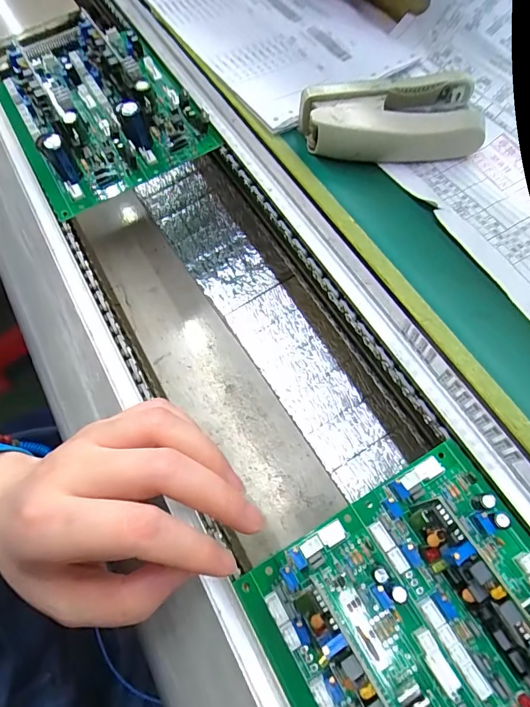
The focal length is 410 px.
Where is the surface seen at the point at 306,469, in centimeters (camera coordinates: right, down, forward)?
(3.3, 9.1, 32.0)

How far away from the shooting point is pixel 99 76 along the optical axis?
0.350 meters

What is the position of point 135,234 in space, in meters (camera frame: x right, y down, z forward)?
(-0.136, -0.125, 0.431)

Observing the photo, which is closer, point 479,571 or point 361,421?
point 479,571

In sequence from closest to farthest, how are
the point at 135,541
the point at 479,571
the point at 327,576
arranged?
the point at 135,541 → the point at 479,571 → the point at 327,576

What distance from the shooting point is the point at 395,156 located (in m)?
0.280

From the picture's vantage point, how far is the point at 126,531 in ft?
0.442

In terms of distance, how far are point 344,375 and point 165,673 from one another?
9.01 inches

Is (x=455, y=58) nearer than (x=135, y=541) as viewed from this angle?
No

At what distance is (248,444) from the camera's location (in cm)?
33.0

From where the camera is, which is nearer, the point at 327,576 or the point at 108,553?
the point at 108,553

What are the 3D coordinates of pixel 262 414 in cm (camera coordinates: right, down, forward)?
(-0.2, 5.1, 34.1)

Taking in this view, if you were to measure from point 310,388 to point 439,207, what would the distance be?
0.161m

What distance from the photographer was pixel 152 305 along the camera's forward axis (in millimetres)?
393

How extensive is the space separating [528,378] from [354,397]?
5.12 inches

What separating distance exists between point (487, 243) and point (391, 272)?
0.066 metres

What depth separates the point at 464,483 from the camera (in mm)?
211

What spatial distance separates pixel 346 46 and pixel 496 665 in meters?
0.415

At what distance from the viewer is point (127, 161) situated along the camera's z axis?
0.309 m

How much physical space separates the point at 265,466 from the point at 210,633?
14.5cm

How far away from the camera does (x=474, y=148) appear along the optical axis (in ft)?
0.916

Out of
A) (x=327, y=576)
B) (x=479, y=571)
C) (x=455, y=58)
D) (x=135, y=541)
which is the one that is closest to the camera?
(x=135, y=541)

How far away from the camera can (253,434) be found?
13.13 inches
